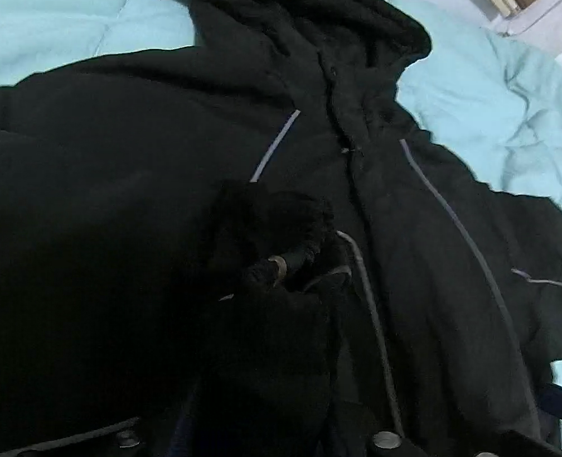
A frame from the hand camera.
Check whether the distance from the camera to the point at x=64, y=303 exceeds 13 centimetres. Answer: no
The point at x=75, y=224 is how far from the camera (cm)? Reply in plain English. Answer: In camera coordinates, the point at x=75, y=224 has a depth of 11.1 centimetres.
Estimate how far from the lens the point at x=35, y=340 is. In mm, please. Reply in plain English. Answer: The camera is separated from the point at x=35, y=340 by 85 millimetres.
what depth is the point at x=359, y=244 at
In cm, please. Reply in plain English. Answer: Along the camera's viewing axis, the point at x=359, y=244 is 20.1 centimetres out.
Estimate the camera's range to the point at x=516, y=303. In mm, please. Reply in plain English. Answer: The camera is separated from the point at x=516, y=303 by 294 millimetres.
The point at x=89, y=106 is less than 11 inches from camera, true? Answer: yes
